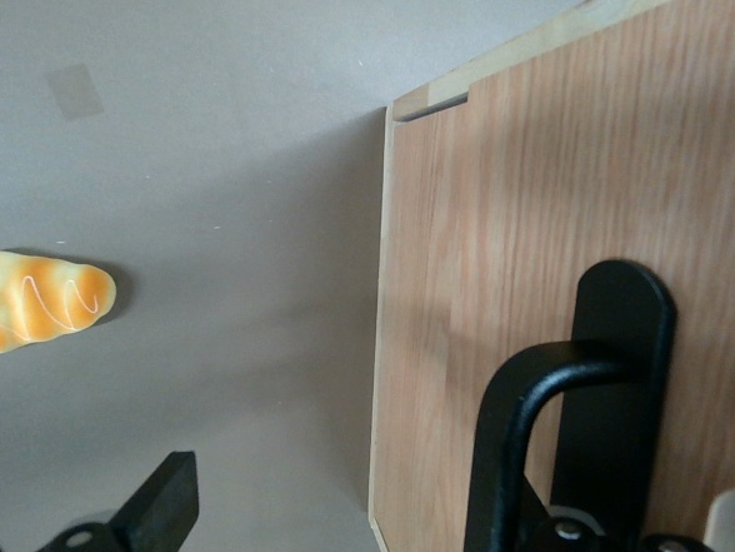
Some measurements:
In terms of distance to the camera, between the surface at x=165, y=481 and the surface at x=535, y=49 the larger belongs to the surface at x=535, y=49.
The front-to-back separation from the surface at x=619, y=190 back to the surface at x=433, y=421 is 13.8cm.
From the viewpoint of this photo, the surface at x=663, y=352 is 11.8cm away.
